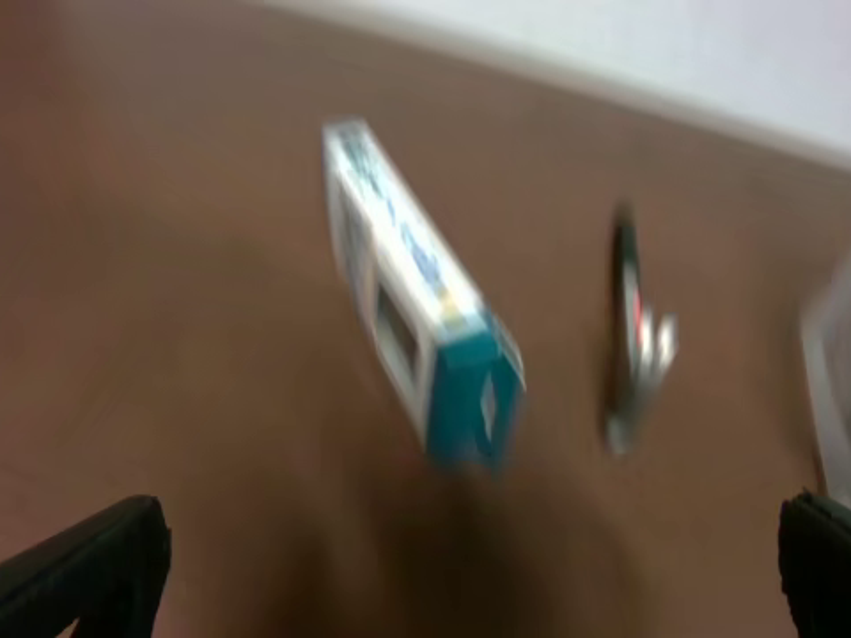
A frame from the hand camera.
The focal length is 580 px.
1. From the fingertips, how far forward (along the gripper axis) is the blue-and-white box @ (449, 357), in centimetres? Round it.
10 cm
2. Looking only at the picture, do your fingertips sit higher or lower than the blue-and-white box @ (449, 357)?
lower
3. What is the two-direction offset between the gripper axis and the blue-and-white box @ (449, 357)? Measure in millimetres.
left: 15 mm, down: 26 mm
